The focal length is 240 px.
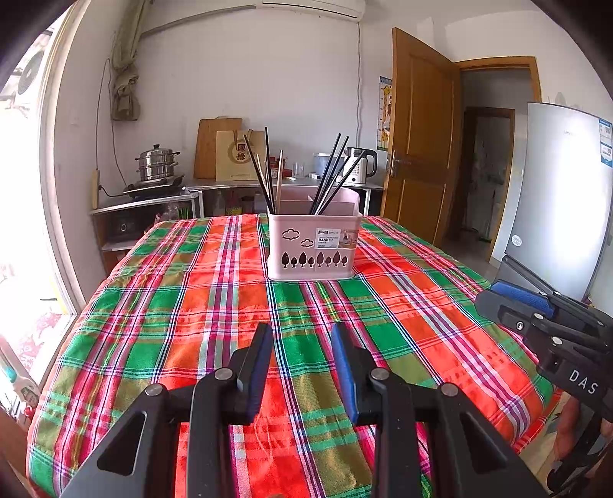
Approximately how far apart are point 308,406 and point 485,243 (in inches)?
158.80

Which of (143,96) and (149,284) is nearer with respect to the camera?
(149,284)

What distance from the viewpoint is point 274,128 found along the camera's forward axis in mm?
1466

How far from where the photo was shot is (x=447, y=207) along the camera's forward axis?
1.70 metres

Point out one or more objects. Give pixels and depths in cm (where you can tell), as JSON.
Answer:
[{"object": "pink utensil basket", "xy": [313, 245], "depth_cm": 36.4}, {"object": "plaid tablecloth", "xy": [215, 306], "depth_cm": 30.5}, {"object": "fridge", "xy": [563, 191]}, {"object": "steamer pot", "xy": [158, 163], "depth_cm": 110.2}]

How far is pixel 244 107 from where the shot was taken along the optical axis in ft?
4.40

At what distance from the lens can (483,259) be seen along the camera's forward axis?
2.39 metres

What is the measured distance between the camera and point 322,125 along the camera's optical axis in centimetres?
152.4

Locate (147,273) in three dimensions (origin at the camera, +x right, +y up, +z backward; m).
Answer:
(-0.285, -0.009, -0.362)

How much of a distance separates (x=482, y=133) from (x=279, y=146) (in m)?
3.13

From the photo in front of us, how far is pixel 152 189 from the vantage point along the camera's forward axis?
1.06m

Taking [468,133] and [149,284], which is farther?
[468,133]

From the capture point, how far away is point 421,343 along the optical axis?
26.2cm

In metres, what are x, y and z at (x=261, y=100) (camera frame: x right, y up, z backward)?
(-0.299, 1.189, -1.347)

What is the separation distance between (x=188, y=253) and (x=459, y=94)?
2222 mm

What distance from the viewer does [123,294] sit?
11.83 inches

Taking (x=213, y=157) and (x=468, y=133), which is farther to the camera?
(x=468, y=133)

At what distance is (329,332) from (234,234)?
371mm
